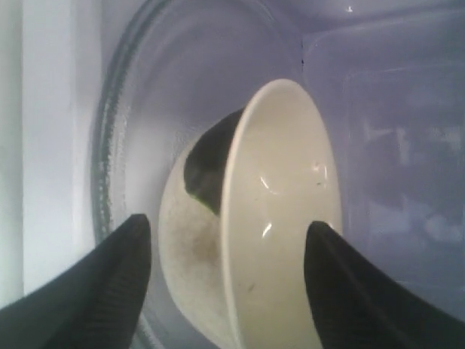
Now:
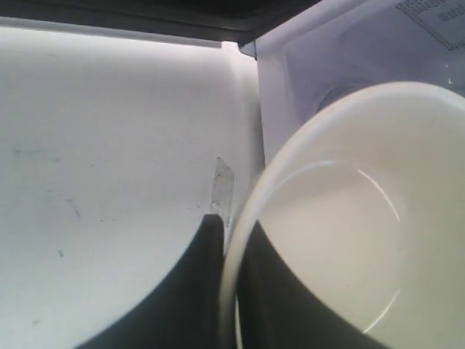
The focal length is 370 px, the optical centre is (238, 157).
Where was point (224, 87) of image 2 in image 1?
out of view
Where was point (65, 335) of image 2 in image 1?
out of view
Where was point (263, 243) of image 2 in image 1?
on the gripper
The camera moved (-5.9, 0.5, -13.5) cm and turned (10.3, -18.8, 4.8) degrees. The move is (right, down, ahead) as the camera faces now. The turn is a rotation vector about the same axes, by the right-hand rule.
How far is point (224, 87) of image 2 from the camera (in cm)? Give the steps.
Match in image 1: out of view, so can't triangulate
Depth by eye ≈ 30.8 cm
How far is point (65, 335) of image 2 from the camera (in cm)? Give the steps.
Match in image 1: out of view, so can't triangulate
Depth by eye ≈ 19.5 cm
